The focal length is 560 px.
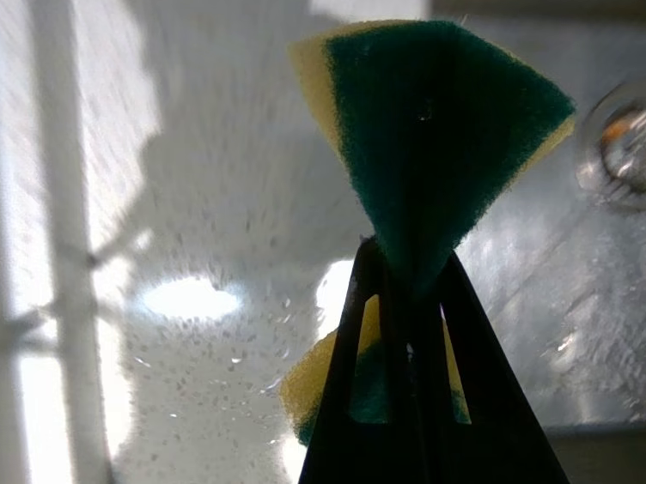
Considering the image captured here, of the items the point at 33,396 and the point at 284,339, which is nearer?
the point at 33,396

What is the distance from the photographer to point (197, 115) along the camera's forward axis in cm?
26.7

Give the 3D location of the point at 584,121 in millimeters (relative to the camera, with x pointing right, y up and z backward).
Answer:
(242, 111, -508)

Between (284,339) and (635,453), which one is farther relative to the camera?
(635,453)

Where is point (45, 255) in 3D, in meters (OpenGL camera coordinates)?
(-0.111, -0.006, -0.230)

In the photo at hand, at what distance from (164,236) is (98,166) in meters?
0.043

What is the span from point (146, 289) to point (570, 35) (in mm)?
421

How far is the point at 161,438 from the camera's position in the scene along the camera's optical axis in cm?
28.6

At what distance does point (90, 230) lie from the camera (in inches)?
10.59

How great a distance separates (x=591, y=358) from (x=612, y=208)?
147 mm

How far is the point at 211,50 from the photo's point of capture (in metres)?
0.264

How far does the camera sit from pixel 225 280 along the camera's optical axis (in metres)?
0.280

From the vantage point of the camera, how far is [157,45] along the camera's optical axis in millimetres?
261

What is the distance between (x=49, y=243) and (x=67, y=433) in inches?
3.23

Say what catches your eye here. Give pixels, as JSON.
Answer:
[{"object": "sponge", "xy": [428, 130]}]

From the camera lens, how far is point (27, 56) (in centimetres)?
22.9

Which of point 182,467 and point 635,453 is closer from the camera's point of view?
point 182,467

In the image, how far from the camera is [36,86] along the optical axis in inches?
9.17
